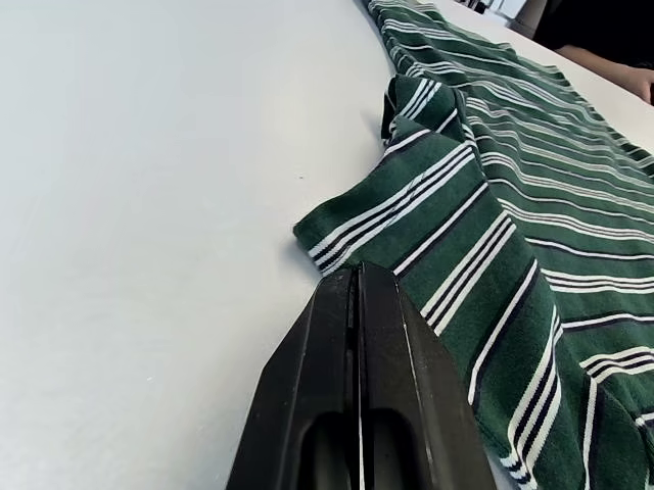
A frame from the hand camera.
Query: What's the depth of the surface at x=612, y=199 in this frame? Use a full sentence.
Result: From the lens, the surface at x=612, y=199 is about 10 in away.
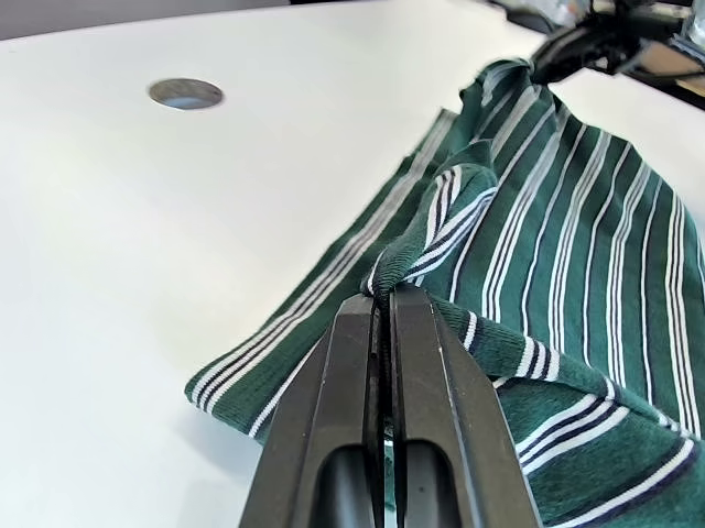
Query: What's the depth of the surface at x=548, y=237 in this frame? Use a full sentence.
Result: From the lens, the surface at x=548, y=237 is about 9 in away.
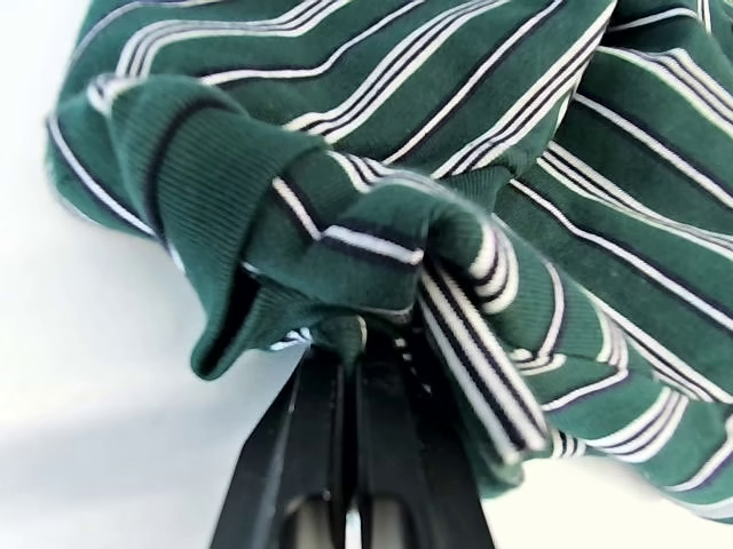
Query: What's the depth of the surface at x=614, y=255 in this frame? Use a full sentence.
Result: From the lens, the surface at x=614, y=255 is about 4 in away.
